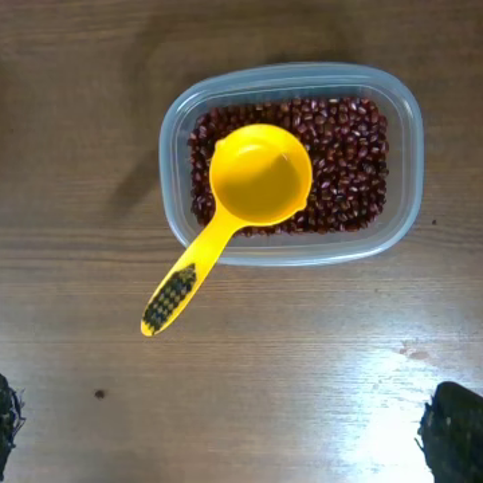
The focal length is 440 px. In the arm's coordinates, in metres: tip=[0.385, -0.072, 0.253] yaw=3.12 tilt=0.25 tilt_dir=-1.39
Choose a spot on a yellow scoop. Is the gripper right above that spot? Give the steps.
Yellow scoop: pixel (248, 188)
Going straight down, the gripper lands at: (241, 235)
Offset right in the image ≈ 0.004 m
Offset up in the image ≈ 0.033 m
Image right, in the arm's axes = (cos(yaw), sin(yaw)) = (cos(3.12), sin(3.12)) = (-1.000, 0.022)
Image up, in the arm's axes = (-sin(yaw), cos(yaw)) = (-0.022, -1.000)
Move = offset right × image right + offset up × image up = 0.004 × (-1.000, 0.022) + 0.033 × (-0.022, -1.000) = (-0.005, -0.033) m
Target = tip + move = (0.385, -0.072) + (-0.005, -0.033) = (0.380, -0.105) m
Distance to move = √((-0.005)² + (-0.033)²) = 0.033 m
Lined up (within 0.02 m)? 0.033 ≥ 0.02, so no
